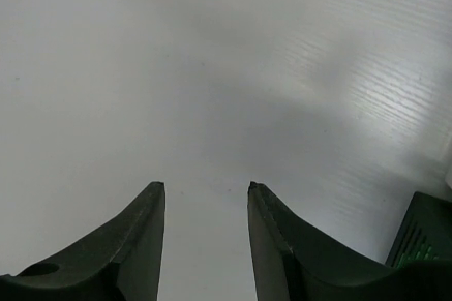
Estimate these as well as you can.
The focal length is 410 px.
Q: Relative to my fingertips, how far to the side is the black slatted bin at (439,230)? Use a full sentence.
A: The sideways correction needed to align the end effector with the black slatted bin at (439,230) is 0.133 metres to the right.
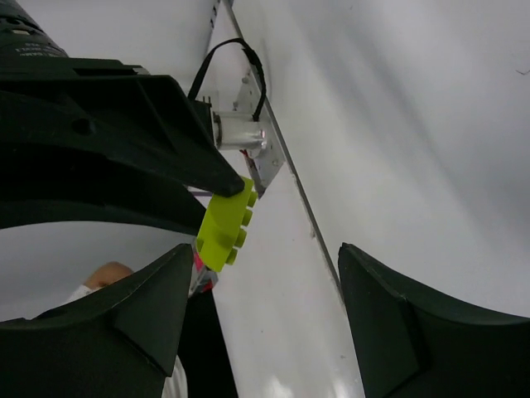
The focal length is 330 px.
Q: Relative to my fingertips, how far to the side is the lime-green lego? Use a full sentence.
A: The sideways correction needed to align the end effector with the lime-green lego is 0.022 metres to the left.
